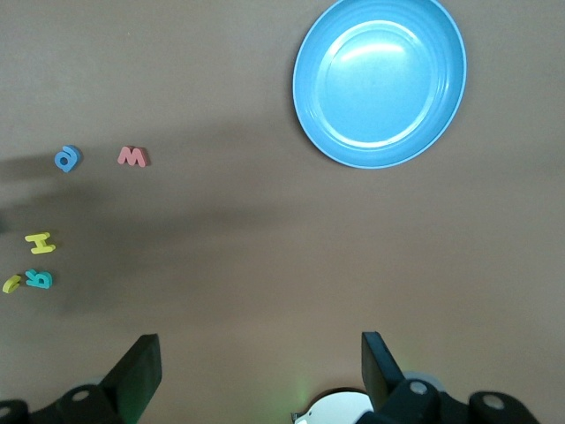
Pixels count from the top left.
[request] How far should I advance the hand so its fingertips are level with the blue plate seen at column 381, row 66? No need to be exact.
[reply] 0.26m
[request] Which horizontal and vertical shift centers the end effector on the blue plate? No need to be exact.
[reply] 0.13m to the right, then 0.20m up
